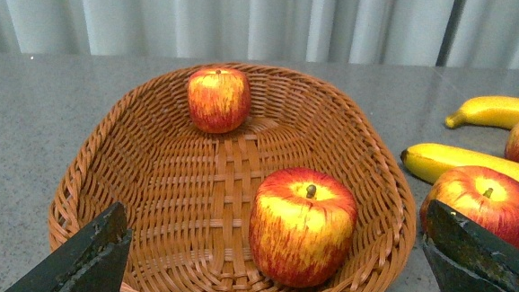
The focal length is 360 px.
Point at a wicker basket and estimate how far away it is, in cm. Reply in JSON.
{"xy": [185, 181], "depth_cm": 33.0}
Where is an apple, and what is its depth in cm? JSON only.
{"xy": [304, 211], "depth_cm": 20.4}
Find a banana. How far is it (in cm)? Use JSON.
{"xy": [500, 111], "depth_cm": 44.5}
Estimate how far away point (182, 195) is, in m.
0.313
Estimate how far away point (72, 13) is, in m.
0.672
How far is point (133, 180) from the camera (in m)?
0.313
